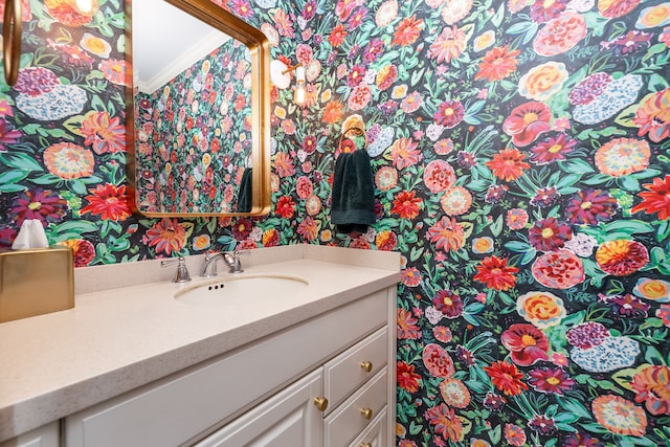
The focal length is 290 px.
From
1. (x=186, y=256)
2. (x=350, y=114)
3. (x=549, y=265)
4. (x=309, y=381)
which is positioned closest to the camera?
(x=309, y=381)

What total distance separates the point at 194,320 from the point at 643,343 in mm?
1114

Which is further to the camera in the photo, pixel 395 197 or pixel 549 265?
pixel 395 197

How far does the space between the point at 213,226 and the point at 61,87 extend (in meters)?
0.57

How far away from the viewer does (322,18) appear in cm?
144

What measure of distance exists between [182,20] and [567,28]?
1231 mm

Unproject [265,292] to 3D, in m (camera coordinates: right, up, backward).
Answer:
(-0.26, -0.26, -1.10)

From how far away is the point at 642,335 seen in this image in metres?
0.76

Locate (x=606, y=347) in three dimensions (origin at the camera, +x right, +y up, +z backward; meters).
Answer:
(0.75, -0.34, -0.81)

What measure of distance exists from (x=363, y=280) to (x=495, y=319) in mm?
454

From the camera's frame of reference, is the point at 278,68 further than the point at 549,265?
Yes

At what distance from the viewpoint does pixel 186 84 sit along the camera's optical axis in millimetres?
1044

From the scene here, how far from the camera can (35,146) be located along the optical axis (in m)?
0.73

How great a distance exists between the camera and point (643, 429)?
2.52 ft

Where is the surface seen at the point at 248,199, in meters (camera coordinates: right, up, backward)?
(-0.37, 0.10, -1.24)

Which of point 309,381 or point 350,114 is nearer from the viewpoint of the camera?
point 309,381

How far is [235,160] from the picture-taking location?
120 cm

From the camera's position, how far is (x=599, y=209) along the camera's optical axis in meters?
0.81

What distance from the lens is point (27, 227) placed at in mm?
683

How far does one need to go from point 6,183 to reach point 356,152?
1030 mm

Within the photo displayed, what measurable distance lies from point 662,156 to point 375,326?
3.01 ft

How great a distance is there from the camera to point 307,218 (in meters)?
1.48

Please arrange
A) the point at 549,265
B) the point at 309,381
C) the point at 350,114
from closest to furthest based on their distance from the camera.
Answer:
the point at 309,381
the point at 549,265
the point at 350,114
